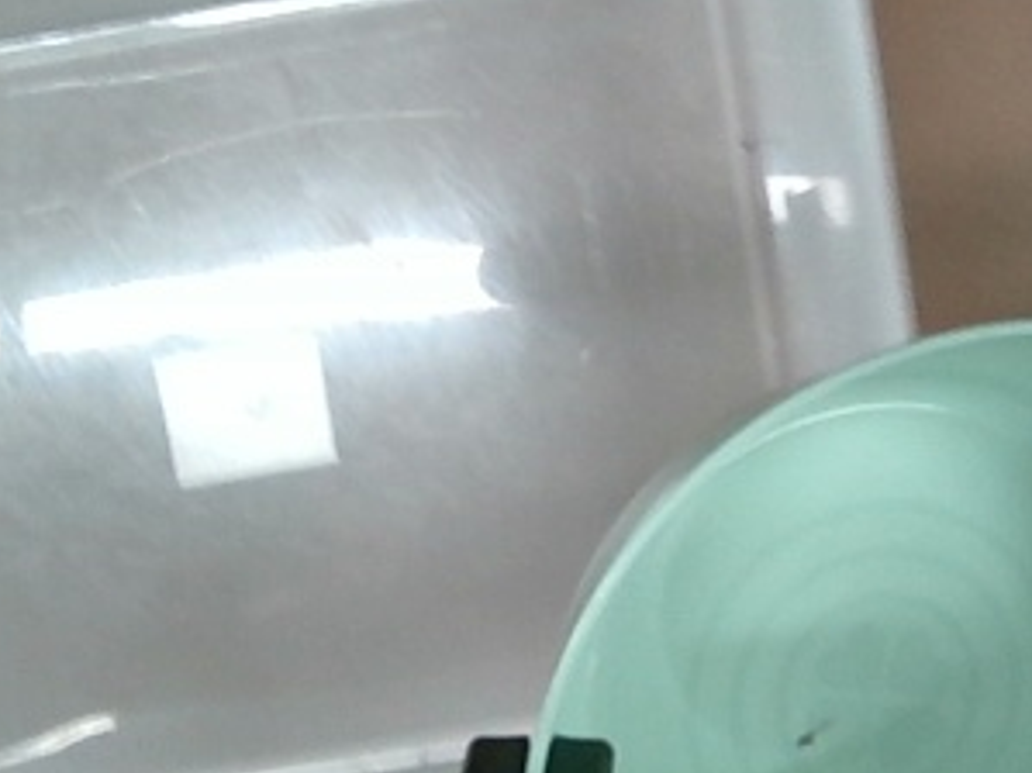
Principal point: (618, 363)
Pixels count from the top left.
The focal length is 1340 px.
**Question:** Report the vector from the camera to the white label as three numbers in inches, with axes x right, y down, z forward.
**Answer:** (-4.1, 0.4, 14.6)

